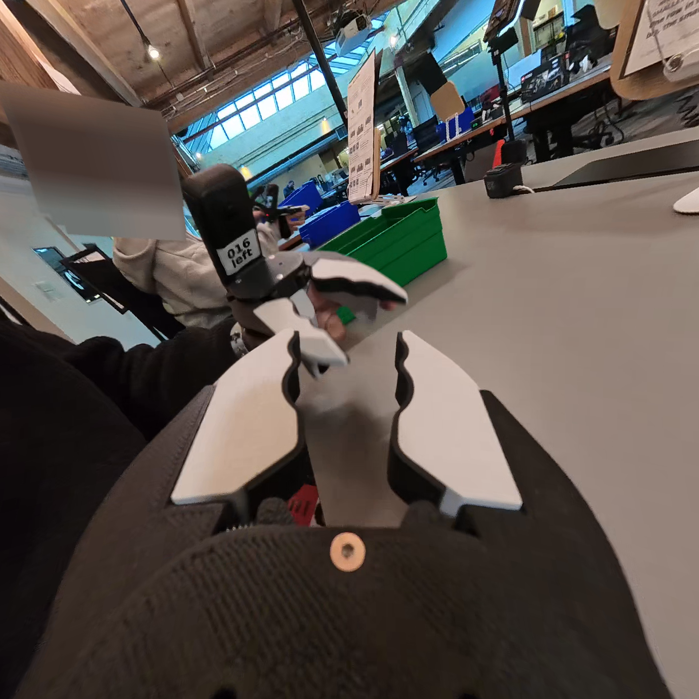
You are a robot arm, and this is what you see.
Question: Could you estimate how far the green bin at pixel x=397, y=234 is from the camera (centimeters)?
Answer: Maybe 46.8 centimeters.

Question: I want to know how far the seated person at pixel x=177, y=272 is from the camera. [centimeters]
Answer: The camera is 93.3 centimeters from the seated person at pixel x=177, y=272.

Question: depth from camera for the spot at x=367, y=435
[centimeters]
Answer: About 27.7 centimeters.

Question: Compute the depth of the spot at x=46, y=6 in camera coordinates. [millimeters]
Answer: 2445 millimeters from the camera.

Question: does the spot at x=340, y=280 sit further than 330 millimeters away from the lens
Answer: no

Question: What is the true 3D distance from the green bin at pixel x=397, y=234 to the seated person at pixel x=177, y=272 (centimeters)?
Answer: Somewhere around 77.9 centimeters.

